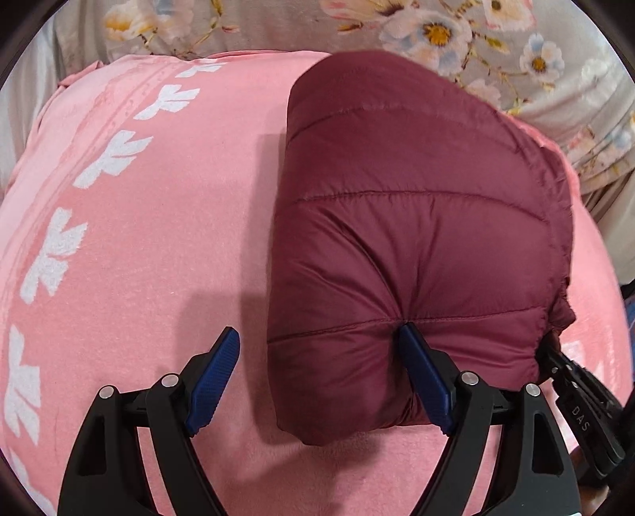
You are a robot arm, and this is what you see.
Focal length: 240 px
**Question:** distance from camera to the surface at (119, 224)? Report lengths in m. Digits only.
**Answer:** 0.167

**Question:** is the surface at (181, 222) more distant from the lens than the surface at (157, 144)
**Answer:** No

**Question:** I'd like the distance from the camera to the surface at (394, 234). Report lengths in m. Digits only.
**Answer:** 0.105

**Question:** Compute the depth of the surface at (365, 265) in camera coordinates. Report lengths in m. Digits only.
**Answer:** 0.103

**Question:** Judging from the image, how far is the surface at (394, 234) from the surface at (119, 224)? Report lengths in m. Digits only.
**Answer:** 0.225

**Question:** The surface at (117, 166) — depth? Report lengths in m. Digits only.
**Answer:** 0.203

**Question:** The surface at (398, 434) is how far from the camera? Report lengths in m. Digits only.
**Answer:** 0.122

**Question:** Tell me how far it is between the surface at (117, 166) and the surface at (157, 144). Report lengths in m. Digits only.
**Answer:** 0.059

